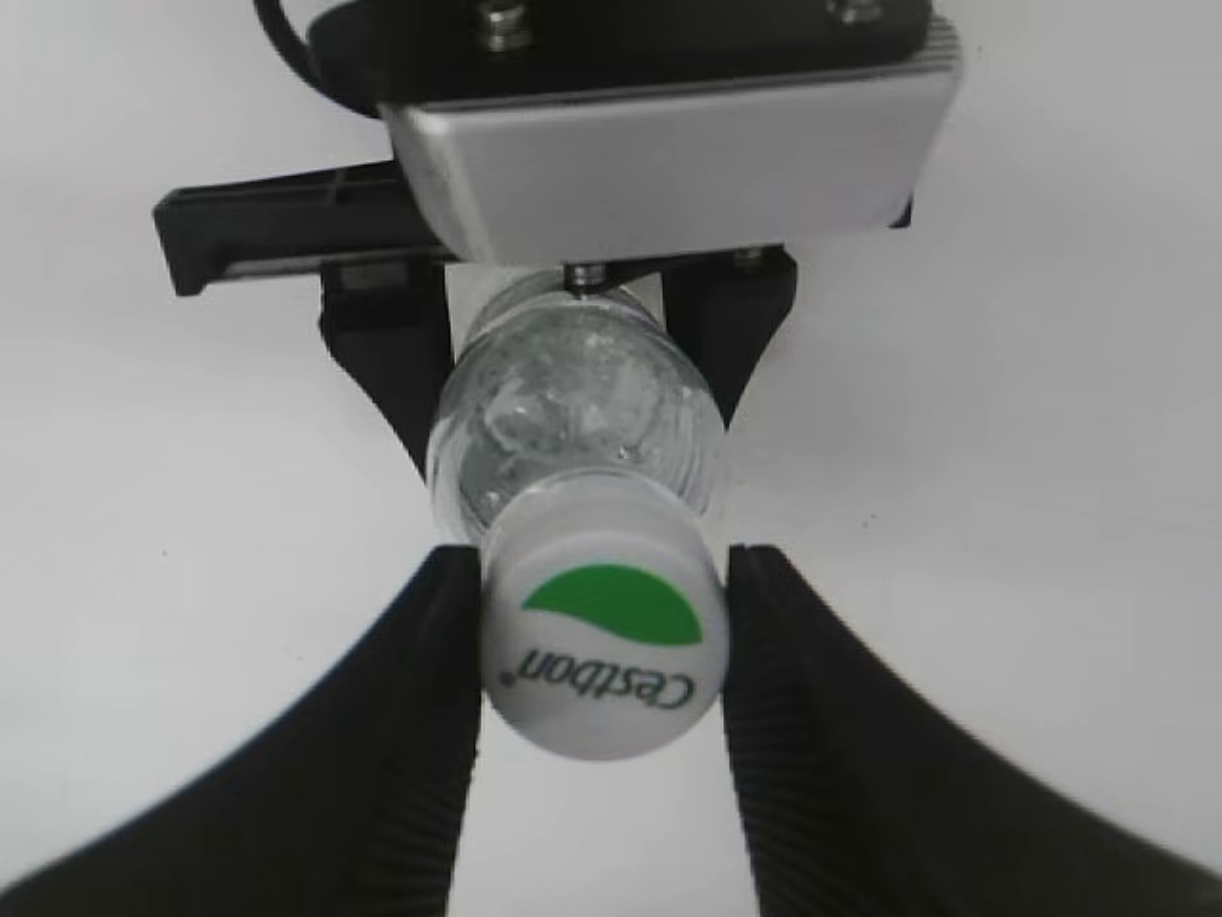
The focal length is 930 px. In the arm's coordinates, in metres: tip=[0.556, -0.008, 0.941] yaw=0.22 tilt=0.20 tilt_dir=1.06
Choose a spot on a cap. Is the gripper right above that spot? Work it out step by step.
Cap: at (602, 648)
Going straight down, the gripper lands at: (607, 619)
Gap right in the image ≈ -0.003 m
Gap up in the image ≈ 0.002 m
Image right, in the arm's axes = (cos(yaw), sin(yaw)) = (cos(0.22), sin(0.22)) = (0.976, 0.218)
Image up, in the arm's axes = (-sin(yaw), cos(yaw)) = (-0.218, 0.976)
Move = gap right · image right + gap up · image up = -0.003 · (0.976, 0.218) + 0.002 · (-0.218, 0.976) = (-0.003, 0.001) m
Goal = tip + move = (0.556, -0.008) + (-0.003, 0.001) = (0.553, -0.007) m
Length of the move = √((-0.003)² + 0.001²) = 0.003 m
Lined up (within 0.02 m)? 0.003 < 0.02, so yes
